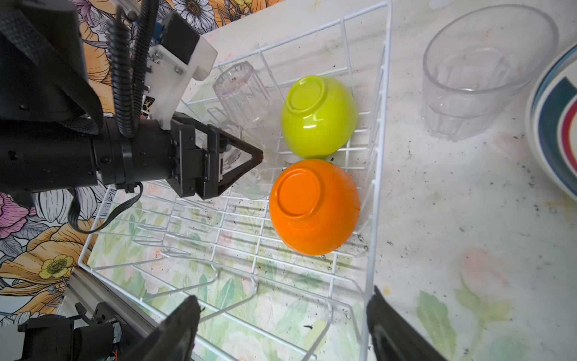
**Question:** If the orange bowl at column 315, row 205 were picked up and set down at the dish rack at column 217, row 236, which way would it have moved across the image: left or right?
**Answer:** left

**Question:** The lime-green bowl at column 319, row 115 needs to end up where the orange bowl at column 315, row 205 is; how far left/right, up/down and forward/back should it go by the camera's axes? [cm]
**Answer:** left 1.1 cm, down 9.8 cm, back 3.5 cm

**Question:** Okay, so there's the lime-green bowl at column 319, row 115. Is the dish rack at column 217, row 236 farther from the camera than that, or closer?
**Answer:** farther

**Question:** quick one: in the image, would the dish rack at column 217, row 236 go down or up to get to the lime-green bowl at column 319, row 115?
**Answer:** up

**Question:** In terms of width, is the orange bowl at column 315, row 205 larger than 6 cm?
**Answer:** yes

